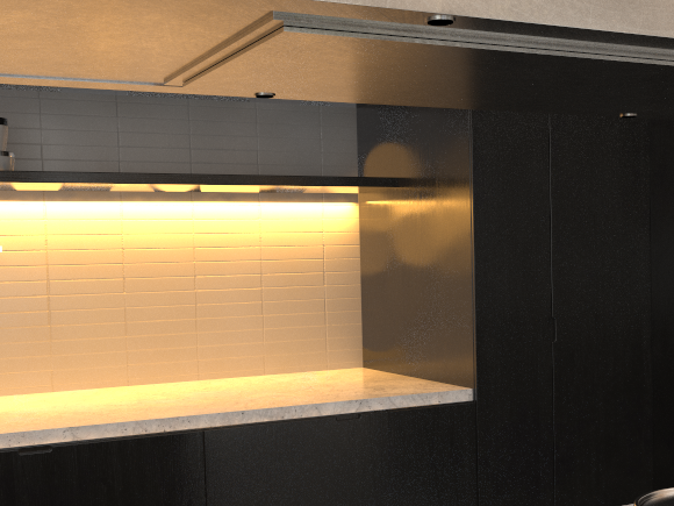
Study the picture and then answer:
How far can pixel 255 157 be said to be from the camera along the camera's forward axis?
15.3ft

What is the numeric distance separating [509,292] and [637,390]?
782mm

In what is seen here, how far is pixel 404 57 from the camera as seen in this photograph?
3.81 feet

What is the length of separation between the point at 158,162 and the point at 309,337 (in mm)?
1038

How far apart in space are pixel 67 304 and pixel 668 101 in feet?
10.7

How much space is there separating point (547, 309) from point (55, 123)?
2139mm

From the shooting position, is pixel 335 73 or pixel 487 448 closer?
pixel 335 73

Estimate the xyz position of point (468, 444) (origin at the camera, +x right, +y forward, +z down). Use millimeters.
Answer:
(511, 3941, 744)

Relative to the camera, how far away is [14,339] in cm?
424

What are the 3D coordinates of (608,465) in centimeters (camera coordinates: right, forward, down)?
(114, 422, 89)

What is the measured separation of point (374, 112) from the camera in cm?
471

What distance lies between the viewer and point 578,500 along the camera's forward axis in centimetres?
416

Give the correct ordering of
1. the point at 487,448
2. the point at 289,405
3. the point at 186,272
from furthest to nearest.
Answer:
the point at 186,272 → the point at 487,448 → the point at 289,405

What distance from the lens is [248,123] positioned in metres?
4.67

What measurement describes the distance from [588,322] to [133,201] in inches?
77.8

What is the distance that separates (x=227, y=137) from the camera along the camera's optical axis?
462 centimetres

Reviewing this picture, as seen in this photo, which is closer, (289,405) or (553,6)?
(553,6)

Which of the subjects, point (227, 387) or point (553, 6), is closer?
point (553, 6)

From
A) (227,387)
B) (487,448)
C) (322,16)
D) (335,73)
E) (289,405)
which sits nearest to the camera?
(322,16)

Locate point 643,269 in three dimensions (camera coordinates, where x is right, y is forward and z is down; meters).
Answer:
(1.30, 4.31, 0.07)

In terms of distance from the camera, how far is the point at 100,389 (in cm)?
435

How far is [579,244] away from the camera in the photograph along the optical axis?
4.17 meters

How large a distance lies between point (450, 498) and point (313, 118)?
1.88m
